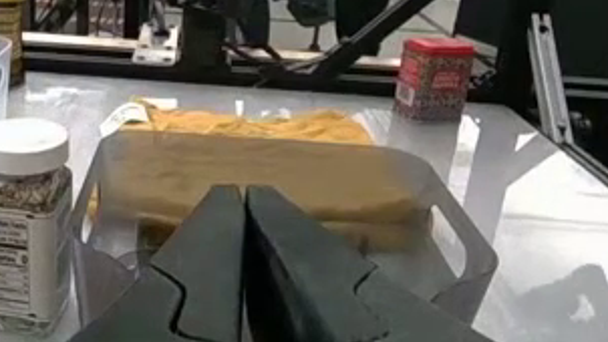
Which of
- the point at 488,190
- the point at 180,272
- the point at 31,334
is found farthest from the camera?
the point at 488,190

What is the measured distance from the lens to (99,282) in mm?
291

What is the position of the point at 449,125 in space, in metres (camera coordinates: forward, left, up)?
(0.726, -0.150, 0.050)

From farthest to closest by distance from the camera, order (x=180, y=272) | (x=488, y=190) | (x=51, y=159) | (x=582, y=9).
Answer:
(x=582, y=9), (x=488, y=190), (x=51, y=159), (x=180, y=272)

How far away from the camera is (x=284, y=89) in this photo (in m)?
0.766

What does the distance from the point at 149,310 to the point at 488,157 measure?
0.622 metres

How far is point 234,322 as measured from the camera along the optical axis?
6.4 centimetres

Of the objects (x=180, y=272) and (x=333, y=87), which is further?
(x=333, y=87)

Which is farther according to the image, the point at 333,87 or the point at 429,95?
the point at 333,87

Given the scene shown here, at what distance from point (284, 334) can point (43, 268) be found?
27.5 centimetres

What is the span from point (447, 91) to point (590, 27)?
3019 mm

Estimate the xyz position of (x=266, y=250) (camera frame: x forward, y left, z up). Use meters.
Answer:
(0.086, 0.005, -0.010)

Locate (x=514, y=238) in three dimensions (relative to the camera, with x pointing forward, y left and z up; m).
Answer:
(0.519, -0.150, -0.048)

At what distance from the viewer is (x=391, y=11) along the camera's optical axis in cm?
75.3

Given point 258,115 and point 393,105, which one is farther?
point 393,105

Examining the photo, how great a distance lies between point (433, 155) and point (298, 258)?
57.7 centimetres

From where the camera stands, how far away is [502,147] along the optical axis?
2.242 ft

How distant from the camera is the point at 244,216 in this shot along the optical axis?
0.093 metres

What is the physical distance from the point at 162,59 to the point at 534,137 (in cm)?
41.4

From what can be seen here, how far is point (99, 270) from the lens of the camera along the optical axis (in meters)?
0.286

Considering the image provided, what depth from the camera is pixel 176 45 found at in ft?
2.656

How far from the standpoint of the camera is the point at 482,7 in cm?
374.2

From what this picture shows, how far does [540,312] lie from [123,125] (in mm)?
354
